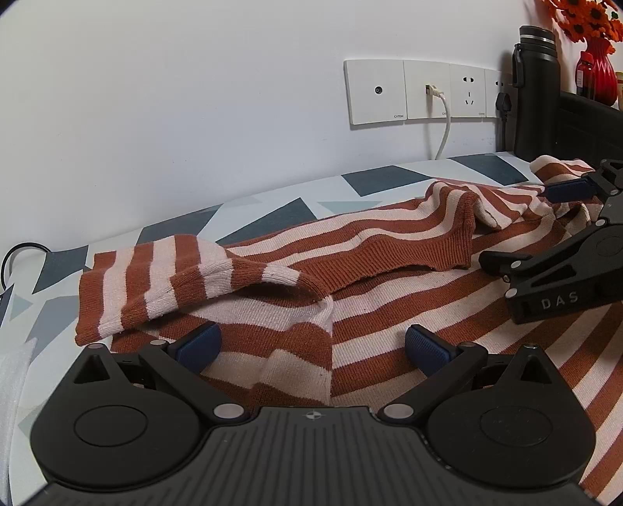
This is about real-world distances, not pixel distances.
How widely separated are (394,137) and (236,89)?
0.746 feet

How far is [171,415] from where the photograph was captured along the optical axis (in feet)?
0.175

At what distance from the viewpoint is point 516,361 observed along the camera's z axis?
0.233 feet

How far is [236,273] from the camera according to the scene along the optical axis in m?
0.140

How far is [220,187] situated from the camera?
1.153 ft

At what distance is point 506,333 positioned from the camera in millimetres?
138

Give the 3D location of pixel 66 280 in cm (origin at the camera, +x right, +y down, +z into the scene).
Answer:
(-30.0, 3.0, 25.5)

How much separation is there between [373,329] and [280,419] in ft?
0.368

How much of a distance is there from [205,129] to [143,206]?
12.8 centimetres

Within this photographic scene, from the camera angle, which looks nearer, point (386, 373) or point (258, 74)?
point (386, 373)

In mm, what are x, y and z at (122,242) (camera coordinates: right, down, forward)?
(-241, -17, 308)

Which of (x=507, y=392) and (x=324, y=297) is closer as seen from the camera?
(x=507, y=392)

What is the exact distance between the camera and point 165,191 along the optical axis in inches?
13.00

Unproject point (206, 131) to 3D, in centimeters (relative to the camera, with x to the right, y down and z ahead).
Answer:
(-12.8, -15.0, 30.9)

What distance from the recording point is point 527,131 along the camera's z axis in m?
0.359

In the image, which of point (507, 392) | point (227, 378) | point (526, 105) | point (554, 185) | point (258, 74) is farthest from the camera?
point (526, 105)

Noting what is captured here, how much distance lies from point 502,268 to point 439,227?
66 mm

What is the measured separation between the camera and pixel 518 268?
0.137 m

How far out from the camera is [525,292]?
4.53 inches

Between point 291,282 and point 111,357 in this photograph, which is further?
point 291,282

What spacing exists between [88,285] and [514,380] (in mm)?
214

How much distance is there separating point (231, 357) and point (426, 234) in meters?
0.168

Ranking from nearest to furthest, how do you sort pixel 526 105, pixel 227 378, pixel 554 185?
pixel 227 378, pixel 554 185, pixel 526 105
